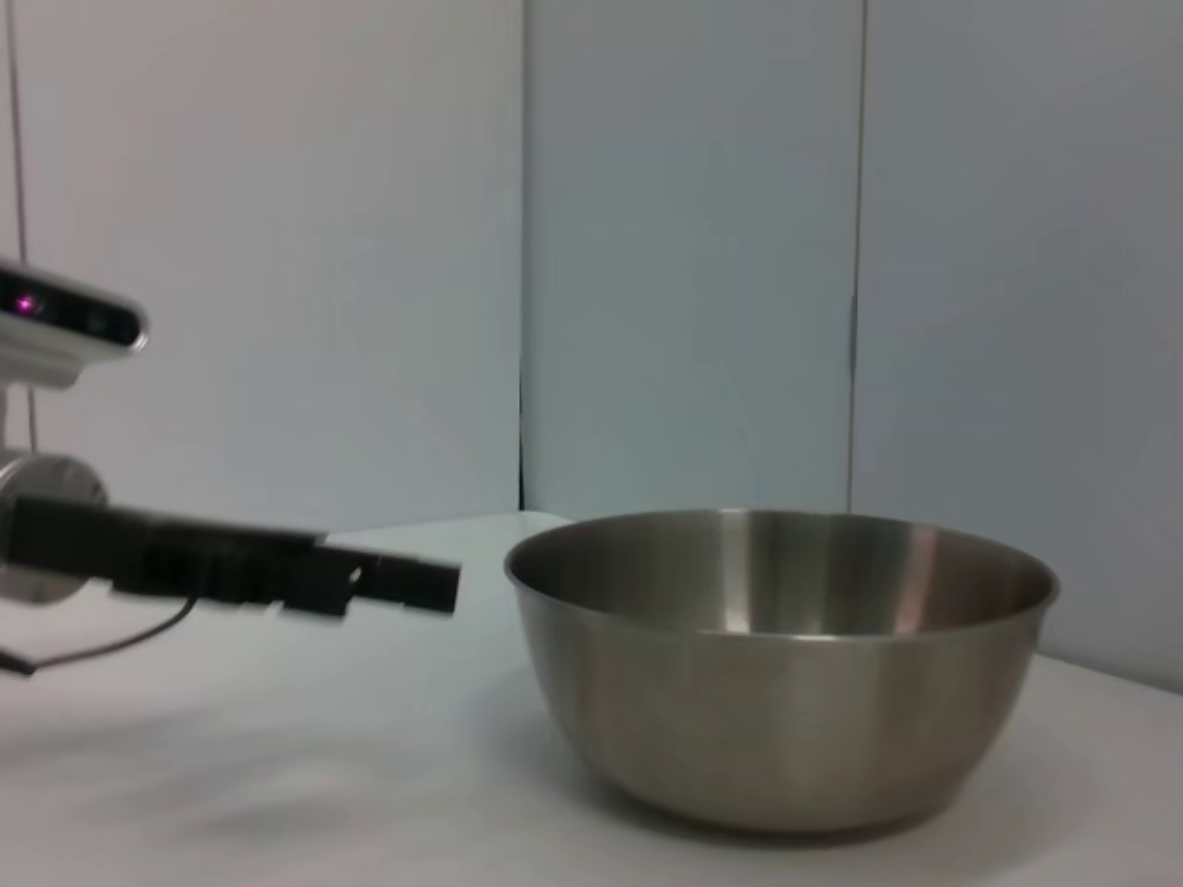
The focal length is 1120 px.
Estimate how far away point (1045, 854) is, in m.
0.405
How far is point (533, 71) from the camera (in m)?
0.988
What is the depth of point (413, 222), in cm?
94.9
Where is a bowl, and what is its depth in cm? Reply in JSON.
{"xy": [758, 669], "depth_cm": 36.7}
